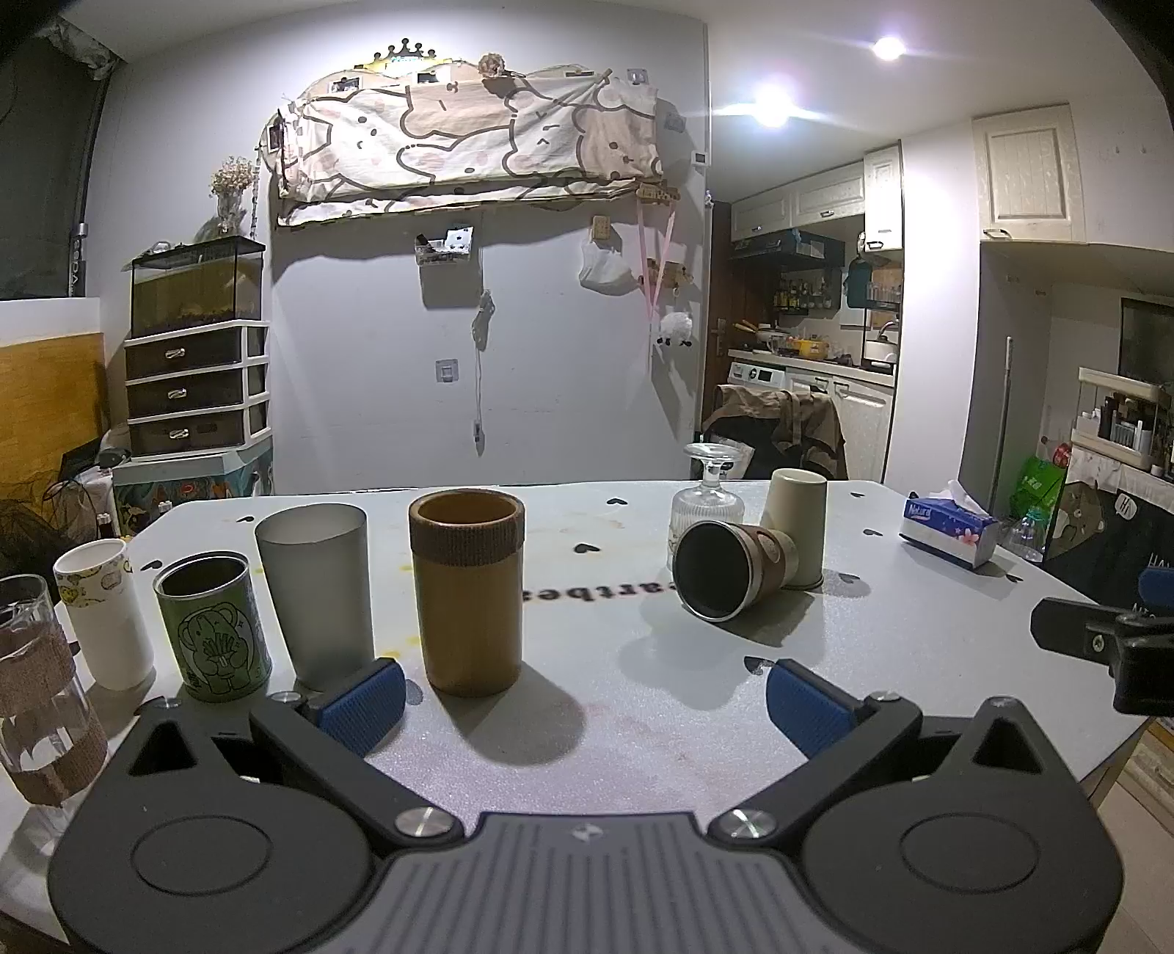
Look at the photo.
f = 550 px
<question>If a tool sweeps the beige cup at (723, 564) leftward in the camera image, does the beige cup get closer to the grey tumbler at (312, 548)?
[A] no
[B] yes</question>
<answer>B</answer>
<question>Which sideways nudge to the beige cup is the risky one with the brown tumbler at (467, 534) nearby, left or right from the camera's view?
[A] right
[B] left</question>
<answer>B</answer>
<question>Is the grey tumbler at (312, 548) closer to the image's left edge than to its right edge?
[A] yes
[B] no</question>
<answer>A</answer>
